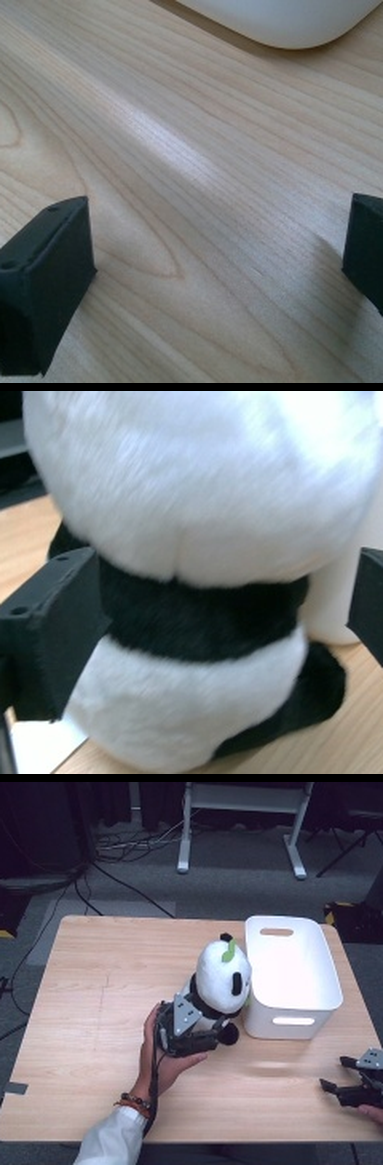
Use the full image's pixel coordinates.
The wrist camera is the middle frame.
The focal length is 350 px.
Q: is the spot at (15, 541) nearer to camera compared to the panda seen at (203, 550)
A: no
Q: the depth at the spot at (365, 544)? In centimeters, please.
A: 17.6 cm
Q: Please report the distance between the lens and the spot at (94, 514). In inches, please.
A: 4.4 in
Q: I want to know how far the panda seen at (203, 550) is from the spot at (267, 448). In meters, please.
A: 0.034 m
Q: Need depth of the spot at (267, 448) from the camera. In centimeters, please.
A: 8.6 cm
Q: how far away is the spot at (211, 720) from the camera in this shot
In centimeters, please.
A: 13.7 cm
